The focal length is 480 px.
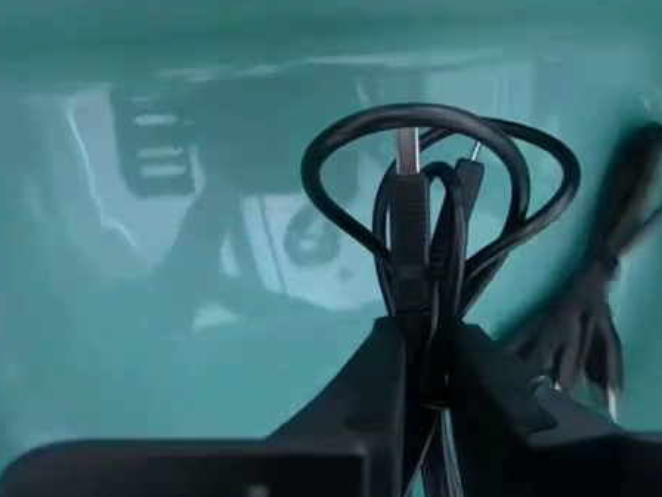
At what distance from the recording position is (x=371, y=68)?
0.14 metres

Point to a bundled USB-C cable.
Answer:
[427,193]

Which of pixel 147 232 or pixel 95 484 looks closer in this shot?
pixel 95 484

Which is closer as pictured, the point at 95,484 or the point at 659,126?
the point at 95,484

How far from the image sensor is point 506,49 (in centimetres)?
14.3

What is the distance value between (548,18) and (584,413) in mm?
127

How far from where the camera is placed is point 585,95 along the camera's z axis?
0.502 ft

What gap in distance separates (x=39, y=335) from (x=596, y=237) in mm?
202

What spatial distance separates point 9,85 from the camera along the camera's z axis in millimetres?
133

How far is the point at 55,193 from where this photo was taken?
0.478 ft

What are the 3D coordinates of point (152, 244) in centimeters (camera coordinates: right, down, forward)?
(-5.5, -0.1, 15.5)

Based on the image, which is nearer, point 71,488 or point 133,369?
point 71,488

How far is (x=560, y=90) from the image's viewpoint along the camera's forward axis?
15.1 centimetres

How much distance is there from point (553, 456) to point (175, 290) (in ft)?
0.44

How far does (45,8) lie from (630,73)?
17.3cm

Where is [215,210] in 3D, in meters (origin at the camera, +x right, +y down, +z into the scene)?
(-0.035, -0.012, 0.153)

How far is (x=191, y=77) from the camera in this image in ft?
0.45

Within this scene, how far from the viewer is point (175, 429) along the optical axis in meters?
0.18
